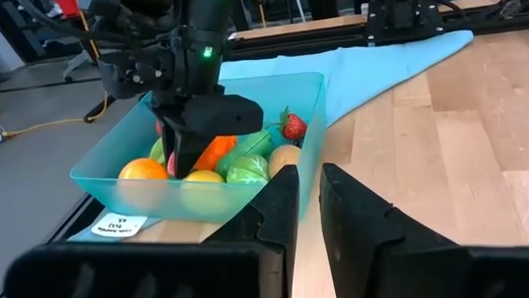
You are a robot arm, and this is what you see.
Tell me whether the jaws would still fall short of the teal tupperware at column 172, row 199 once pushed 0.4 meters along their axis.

Nope

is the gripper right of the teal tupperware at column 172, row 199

Yep

